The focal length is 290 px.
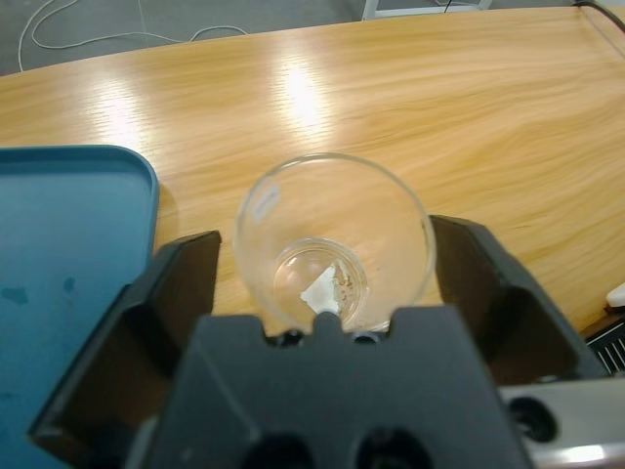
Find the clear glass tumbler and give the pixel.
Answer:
(332, 245)

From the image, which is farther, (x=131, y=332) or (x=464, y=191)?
(x=464, y=191)

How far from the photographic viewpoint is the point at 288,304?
0.16 meters

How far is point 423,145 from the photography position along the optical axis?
23.3cm

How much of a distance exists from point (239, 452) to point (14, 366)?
180 mm

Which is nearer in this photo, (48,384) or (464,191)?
(48,384)

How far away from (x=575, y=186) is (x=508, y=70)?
135mm

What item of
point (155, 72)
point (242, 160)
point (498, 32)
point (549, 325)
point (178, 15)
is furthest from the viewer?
point (178, 15)

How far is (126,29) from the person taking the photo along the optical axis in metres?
1.27

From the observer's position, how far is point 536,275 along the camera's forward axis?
0.20 m

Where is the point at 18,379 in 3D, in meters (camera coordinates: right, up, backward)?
(-0.152, -0.064, -0.140)

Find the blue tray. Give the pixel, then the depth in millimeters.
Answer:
(59, 275), 161 millimeters

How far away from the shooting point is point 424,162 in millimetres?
226

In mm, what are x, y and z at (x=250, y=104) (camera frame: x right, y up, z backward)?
(-54, 117, -227)

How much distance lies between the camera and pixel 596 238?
8.59 inches

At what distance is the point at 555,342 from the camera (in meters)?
0.07

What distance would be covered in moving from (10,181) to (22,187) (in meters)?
0.01

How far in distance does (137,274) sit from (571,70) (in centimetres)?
44.3

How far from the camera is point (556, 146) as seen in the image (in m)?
0.25
